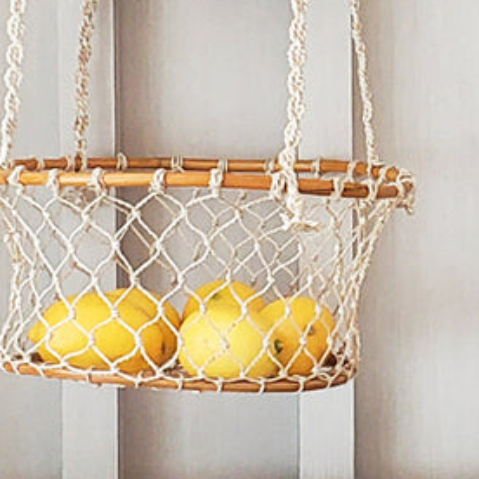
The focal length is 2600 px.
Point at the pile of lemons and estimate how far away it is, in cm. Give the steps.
Position in the image: (191, 334)
Endpoints: (32, 330), (334, 334)
Size in pixels = sqrt((334 - 32)**2 + (334 - 330)**2) = 302 px
True size ~ 19.9 cm
Distance from the camera = focal length * true size / size in pixels = 2600 * 19.9 / 302 = 171.3 cm
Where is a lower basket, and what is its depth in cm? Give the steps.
Position in the image: (191, 271)
Endpoints: (11, 278), (368, 264)
Size in pixels = sqrt((368 - 11)**2 + (278 - 264)**2) = 357 px
True size ~ 24.2 cm
Distance from the camera = focal length * true size / size in pixels = 2600 * 24.2 / 357 = 176.2 cm
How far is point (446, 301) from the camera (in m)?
1.896
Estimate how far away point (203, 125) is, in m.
1.886
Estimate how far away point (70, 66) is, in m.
1.858
